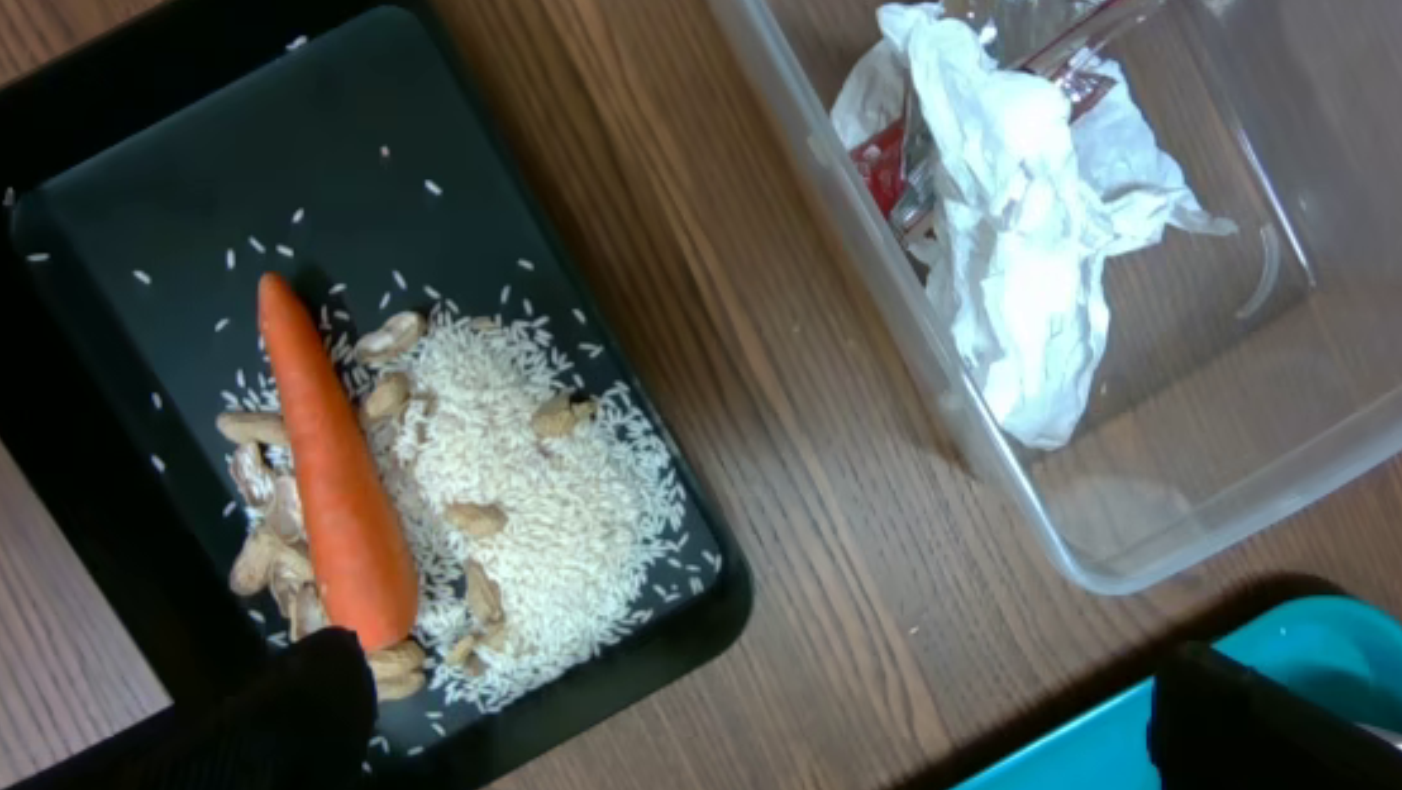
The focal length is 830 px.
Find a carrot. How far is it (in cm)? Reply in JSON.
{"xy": [365, 570], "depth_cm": 28.1}
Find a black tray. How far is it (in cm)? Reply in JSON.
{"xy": [145, 155], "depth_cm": 29.1}
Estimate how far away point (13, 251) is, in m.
0.289
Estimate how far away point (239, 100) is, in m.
0.292
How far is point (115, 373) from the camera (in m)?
0.295
